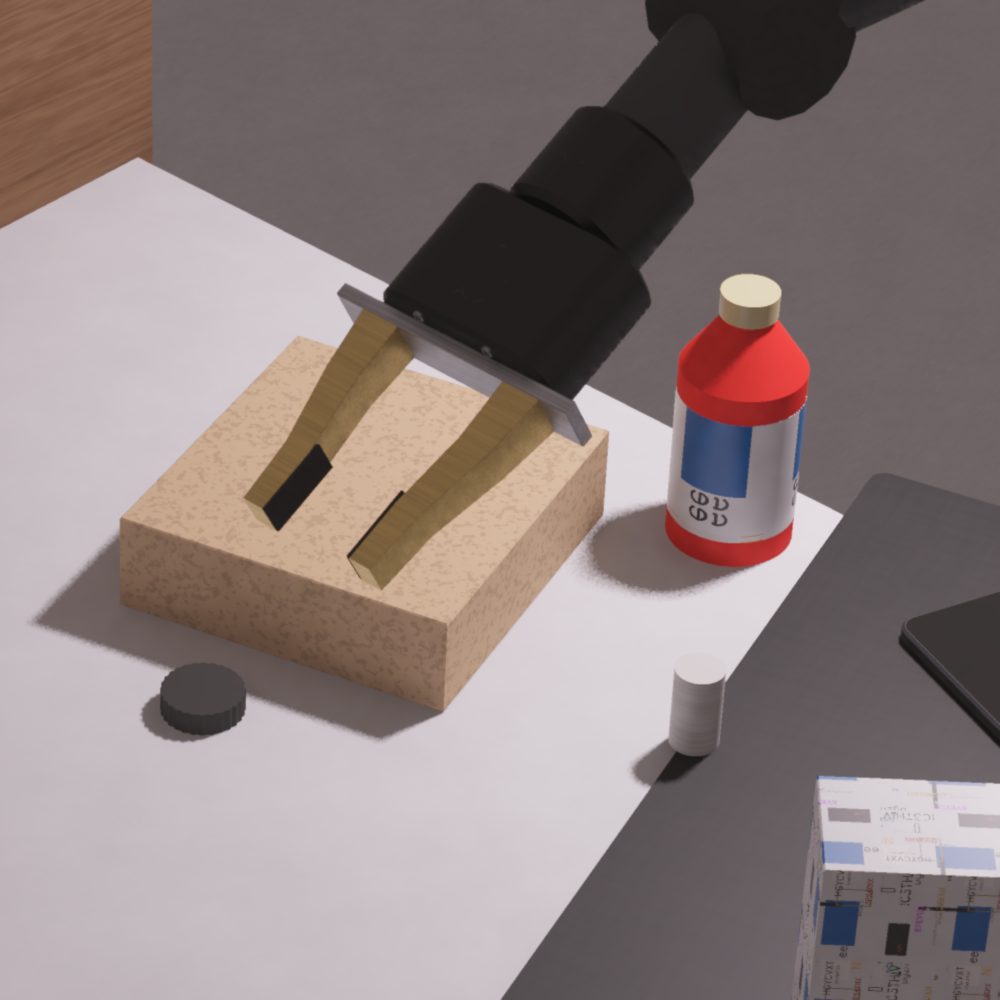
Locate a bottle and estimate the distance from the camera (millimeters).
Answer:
(737,431), 2117 millimeters

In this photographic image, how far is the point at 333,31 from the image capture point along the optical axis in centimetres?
449.3

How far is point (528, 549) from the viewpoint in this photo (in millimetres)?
2103

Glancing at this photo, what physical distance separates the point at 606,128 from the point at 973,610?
2.064ft

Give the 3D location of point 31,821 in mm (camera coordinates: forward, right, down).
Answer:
(1978, -217, 149)

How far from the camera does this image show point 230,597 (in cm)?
207.9

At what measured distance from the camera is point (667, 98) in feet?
5.151

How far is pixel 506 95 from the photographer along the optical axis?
4400mm

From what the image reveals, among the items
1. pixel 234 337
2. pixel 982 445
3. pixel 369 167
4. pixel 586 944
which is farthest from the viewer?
pixel 369 167

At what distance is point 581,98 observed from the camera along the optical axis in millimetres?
4402

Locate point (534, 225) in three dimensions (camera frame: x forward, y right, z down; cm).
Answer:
(155.3, 1.3, -10.0)

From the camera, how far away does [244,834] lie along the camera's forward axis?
197.7cm

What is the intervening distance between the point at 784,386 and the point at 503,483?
148mm

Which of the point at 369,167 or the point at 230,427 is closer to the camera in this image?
the point at 230,427

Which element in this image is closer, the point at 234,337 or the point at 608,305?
the point at 608,305

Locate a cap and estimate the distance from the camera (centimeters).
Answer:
(202, 699), 203.7 centimeters

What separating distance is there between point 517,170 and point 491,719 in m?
2.267

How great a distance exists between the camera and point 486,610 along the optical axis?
2.071 meters

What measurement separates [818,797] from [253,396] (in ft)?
1.874
